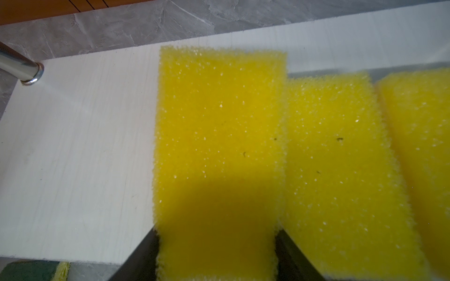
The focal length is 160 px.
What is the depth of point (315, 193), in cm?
9.4
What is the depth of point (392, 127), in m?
0.102
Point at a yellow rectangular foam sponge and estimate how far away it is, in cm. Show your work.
Position in the image: (349, 223)
Endpoints: (286, 199), (399, 169)
Apparent size = √((399 - 286)² + (199 - 169)²) = 117 px
Actual size ≈ 6.7 cm
Depth = focal length · actual size / apparent size = 160 · 6.7 / 117 = 9.2 cm
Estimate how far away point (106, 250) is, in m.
0.123
